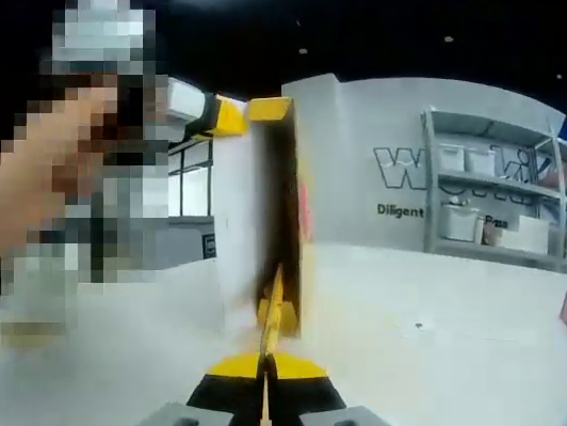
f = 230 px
Question: Between the spot at (191, 232) and the spot at (356, 376), which is nearer the lens? Use a full sentence.
Answer: Of the spot at (356, 376) and the spot at (191, 232), the one in front from the camera's view is the spot at (356, 376).

Question: Depth ordering question: the spot at (337, 322) in front of the spot at (321, 142) relative to the camera? Yes or no?
Answer: Yes

Question: Which one is more in the foreground, the spot at (336, 135) or the spot at (256, 167)? Use a full sentence.
Answer: Of the spot at (336, 135) and the spot at (256, 167), nearest the camera position is the spot at (256, 167).

